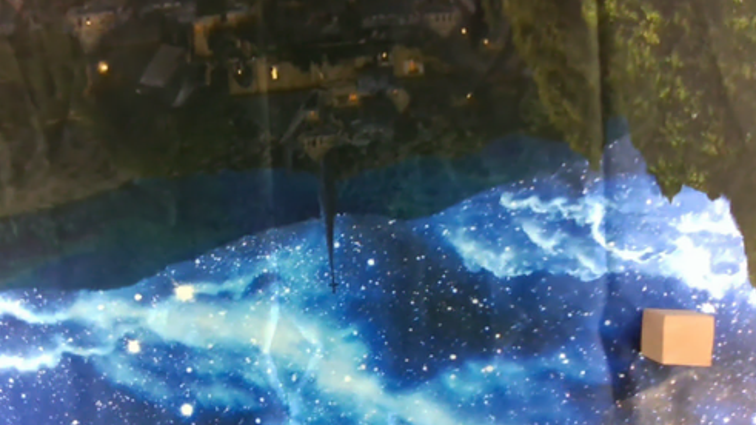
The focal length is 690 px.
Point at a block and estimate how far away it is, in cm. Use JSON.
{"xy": [678, 328], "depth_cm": 41.0}
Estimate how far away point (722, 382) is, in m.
0.442
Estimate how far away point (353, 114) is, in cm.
43.5
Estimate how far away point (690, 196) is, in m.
0.432
